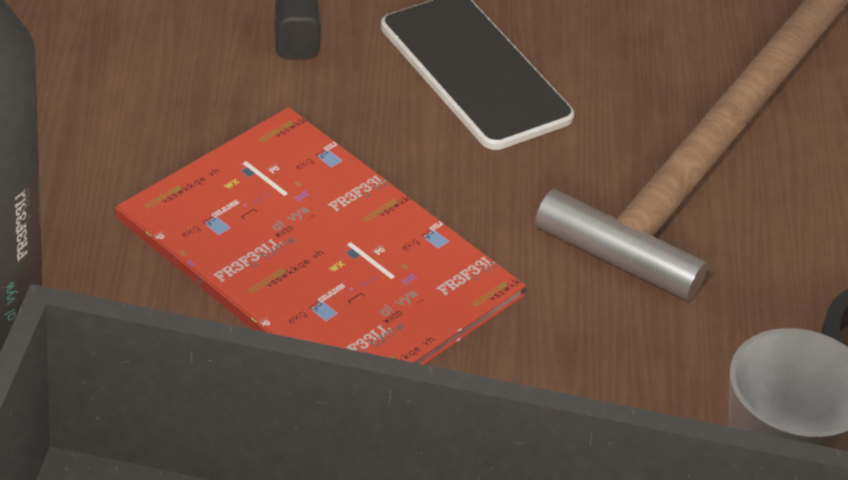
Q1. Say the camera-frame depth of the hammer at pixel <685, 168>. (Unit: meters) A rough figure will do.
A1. Maybe 1.6 m.

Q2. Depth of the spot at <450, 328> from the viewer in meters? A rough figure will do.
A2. Its depth is about 1.5 m.

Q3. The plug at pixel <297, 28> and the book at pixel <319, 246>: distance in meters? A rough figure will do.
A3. It comes to 0.2 m.

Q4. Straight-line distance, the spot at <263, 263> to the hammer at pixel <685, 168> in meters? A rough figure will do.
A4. approx 0.3 m

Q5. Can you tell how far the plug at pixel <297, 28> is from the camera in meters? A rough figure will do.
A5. That's 1.6 m.

